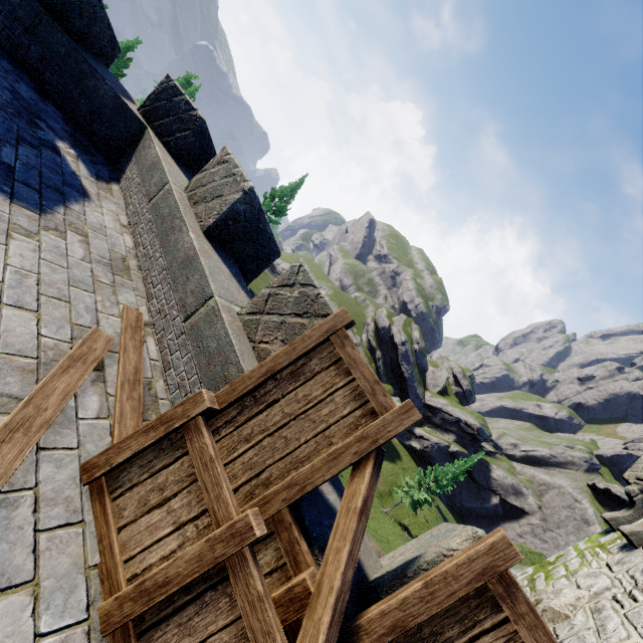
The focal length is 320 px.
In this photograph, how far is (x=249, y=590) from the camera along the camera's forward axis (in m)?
1.92

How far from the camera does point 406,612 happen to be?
1954 millimetres

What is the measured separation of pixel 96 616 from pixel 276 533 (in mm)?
1163

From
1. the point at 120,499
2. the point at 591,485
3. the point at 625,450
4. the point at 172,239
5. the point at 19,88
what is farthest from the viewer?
the point at 625,450

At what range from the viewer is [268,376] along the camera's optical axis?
109 inches

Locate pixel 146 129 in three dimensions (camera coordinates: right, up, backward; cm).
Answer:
(-345, 378, -632)

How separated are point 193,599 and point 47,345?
7.95 ft

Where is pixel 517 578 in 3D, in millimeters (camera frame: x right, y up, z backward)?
(3465, -4529, -5672)

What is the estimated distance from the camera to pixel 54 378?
2.69 m

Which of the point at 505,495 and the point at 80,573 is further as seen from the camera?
the point at 505,495

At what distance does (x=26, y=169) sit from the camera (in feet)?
13.9

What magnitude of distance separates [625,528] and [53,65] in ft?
39.9

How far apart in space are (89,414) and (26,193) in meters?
3.09

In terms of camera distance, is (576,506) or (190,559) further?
(576,506)

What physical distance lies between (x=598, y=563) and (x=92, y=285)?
774cm

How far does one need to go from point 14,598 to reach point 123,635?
0.65m

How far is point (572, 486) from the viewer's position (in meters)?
51.6

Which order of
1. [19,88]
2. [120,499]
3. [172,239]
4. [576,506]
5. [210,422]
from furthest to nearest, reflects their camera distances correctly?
[576,506] > [19,88] > [172,239] > [210,422] > [120,499]

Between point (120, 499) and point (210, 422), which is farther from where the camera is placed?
point (210, 422)

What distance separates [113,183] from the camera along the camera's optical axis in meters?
5.99

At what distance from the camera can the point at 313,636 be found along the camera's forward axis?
1.74 meters

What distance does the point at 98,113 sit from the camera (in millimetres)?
6266

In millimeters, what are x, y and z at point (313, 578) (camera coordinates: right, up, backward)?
(-48, -1647, -2062)
